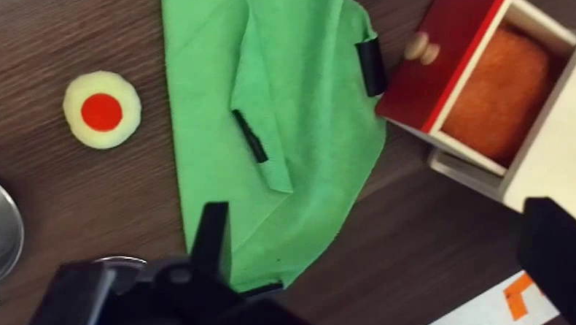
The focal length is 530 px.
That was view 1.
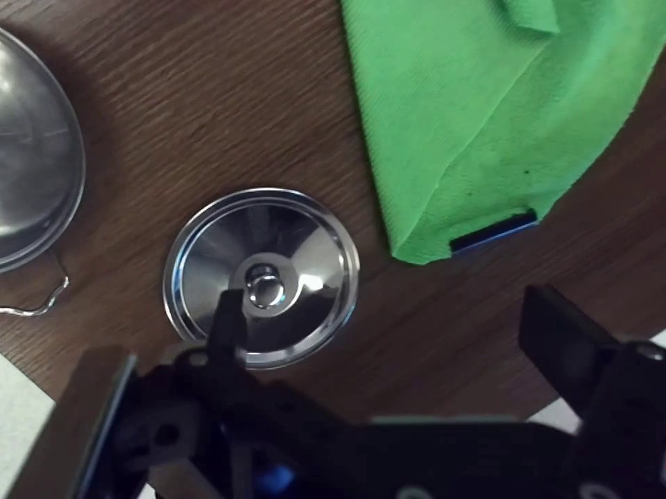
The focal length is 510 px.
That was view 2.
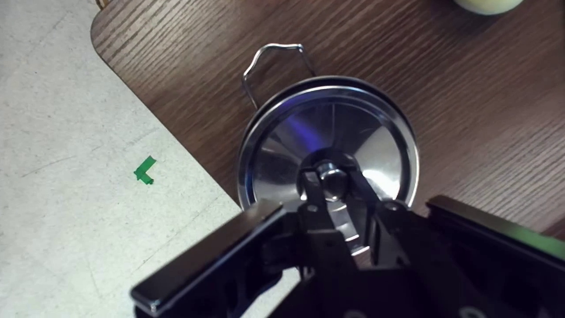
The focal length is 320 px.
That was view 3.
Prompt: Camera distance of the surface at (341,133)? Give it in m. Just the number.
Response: 0.179

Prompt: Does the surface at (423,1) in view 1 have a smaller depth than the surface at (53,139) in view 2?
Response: No

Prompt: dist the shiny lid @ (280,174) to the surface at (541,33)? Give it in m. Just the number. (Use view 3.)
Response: 0.174

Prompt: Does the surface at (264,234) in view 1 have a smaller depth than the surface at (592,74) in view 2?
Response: No

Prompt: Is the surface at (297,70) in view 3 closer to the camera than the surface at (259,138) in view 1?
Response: Yes

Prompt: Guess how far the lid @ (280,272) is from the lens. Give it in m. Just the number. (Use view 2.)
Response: 0.248

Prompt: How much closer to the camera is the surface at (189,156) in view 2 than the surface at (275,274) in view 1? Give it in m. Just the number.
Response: 0.240

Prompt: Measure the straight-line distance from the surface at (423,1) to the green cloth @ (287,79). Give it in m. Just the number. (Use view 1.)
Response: 0.134

